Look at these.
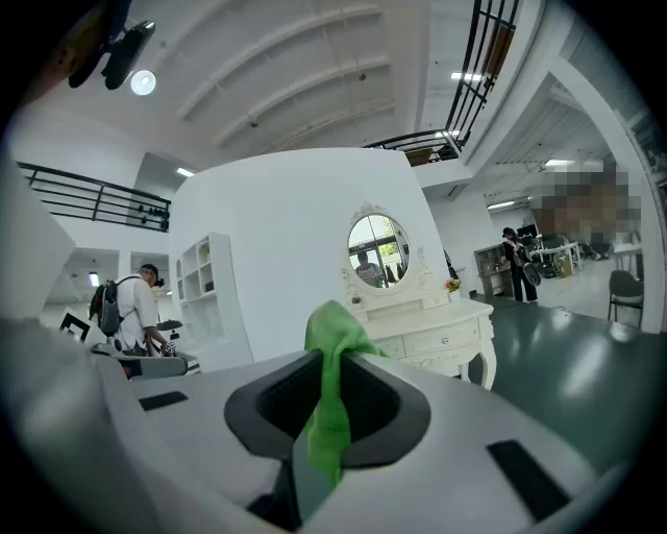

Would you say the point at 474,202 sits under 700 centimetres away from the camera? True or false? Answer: true
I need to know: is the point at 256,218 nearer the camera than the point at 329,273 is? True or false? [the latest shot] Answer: false
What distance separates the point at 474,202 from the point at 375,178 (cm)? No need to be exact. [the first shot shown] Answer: 408 centimetres
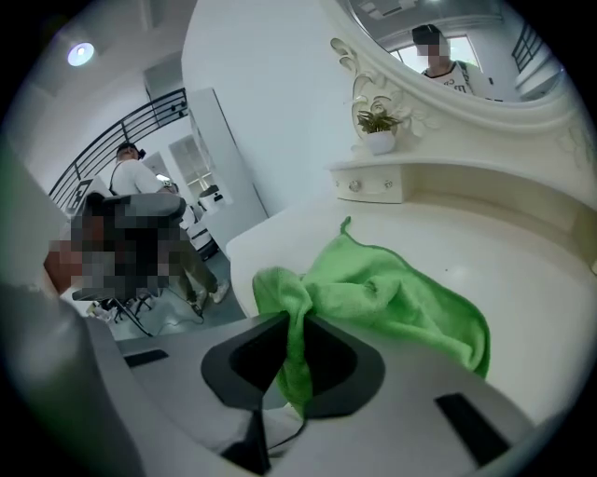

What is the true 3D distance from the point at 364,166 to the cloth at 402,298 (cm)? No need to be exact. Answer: 24 centimetres
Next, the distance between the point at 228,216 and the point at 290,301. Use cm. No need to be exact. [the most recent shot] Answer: 136 centimetres
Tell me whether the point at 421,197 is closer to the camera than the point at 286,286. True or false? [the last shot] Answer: false
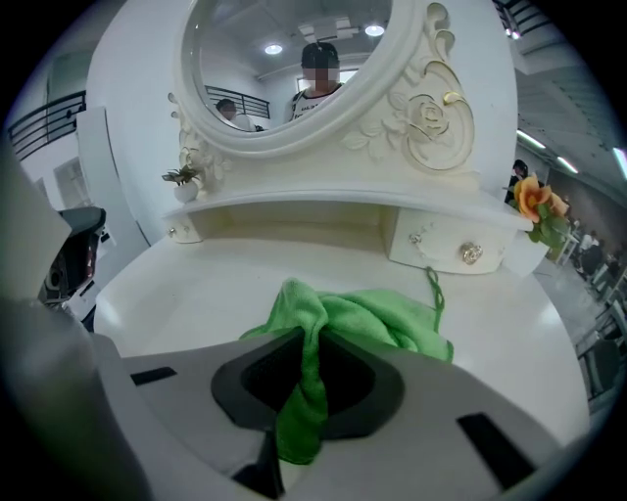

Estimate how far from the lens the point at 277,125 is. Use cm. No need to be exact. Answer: 21 centimetres
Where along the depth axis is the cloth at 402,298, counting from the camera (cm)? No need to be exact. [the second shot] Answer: 11 centimetres
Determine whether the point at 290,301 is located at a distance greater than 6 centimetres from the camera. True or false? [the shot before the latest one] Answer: true
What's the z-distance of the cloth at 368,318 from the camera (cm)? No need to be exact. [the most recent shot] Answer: 11 centimetres
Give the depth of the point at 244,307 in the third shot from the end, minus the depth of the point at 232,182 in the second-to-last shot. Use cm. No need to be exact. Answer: 33 centimetres
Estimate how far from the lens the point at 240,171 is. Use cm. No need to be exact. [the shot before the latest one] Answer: 118 centimetres
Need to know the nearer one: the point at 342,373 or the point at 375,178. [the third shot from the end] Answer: the point at 342,373
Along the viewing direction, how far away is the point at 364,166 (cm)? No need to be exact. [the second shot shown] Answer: 24 centimetres
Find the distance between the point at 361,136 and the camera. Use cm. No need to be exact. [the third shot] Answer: 19 centimetres
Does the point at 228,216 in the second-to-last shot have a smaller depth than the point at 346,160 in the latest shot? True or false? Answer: false
